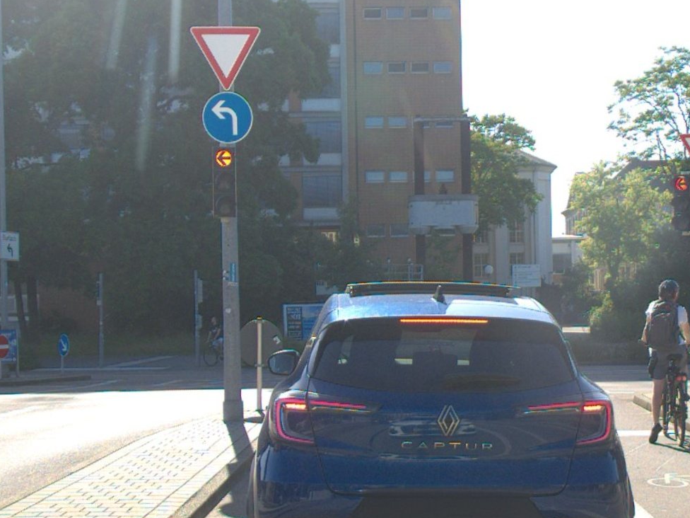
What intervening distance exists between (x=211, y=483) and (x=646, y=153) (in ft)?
205

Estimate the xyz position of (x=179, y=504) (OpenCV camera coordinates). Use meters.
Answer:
(-1.15, 1.63, 8.04)

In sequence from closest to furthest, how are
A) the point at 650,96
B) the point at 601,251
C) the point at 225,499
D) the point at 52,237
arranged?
the point at 225,499 < the point at 52,237 < the point at 650,96 < the point at 601,251

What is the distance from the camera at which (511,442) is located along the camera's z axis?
15.7ft

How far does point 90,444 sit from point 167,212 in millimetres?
40472

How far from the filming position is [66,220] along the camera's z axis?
5004 centimetres

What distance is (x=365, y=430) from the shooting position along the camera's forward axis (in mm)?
4898

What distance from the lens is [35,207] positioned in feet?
162

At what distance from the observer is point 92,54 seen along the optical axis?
5166cm

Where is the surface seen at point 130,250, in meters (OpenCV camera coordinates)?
(-9.40, -0.33, 51.13)

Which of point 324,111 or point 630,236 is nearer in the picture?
point 630,236

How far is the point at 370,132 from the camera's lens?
7990 cm

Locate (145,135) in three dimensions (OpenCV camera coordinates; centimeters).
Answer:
(-862, -511, 5070)

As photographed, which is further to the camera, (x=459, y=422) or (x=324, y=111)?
(x=324, y=111)

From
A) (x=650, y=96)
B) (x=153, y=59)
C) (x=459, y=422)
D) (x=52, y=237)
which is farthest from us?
(x=650, y=96)

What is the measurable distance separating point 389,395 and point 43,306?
213ft

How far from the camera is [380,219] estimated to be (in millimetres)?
79691

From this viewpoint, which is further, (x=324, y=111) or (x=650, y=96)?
(x=324, y=111)

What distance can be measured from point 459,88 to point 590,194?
11.6m

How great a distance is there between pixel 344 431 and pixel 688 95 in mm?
64919

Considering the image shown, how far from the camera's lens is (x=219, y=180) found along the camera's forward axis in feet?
206

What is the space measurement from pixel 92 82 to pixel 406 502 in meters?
47.8

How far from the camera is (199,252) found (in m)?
64.0
